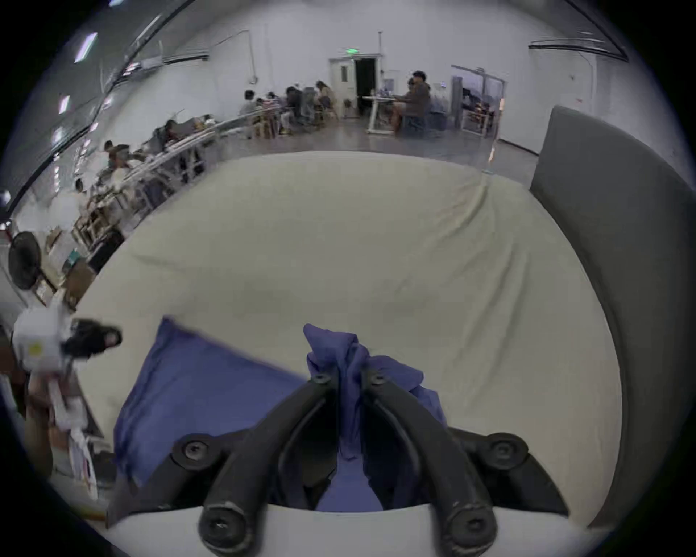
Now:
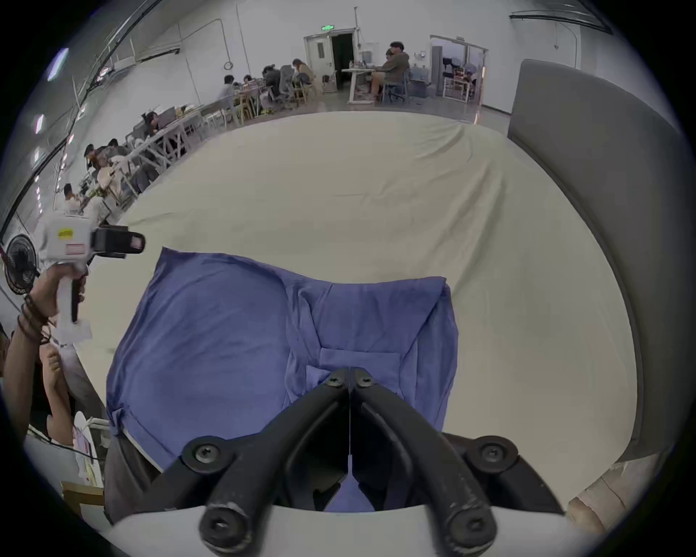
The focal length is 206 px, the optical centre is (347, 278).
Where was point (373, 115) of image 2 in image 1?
[396, 160]
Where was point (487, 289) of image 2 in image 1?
[486, 415]
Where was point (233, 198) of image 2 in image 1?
[240, 265]
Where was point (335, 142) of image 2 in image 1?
[354, 201]
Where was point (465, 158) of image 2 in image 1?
[490, 233]
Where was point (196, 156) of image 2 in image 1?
[209, 183]
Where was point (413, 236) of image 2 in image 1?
[426, 356]
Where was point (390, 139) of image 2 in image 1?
[413, 203]
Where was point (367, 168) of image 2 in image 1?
[387, 249]
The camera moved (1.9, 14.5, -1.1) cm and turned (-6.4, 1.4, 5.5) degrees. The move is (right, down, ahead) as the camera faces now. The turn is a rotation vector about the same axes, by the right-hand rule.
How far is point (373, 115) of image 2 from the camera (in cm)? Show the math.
Match in image 1: (396, 160)
Lens distortion: too large to triangulate
Depth by eye: about 79.8 cm
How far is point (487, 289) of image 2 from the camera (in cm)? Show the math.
Match in image 1: (486, 415)
Lens distortion: too large to triangulate
Depth by eye: about 25.4 cm
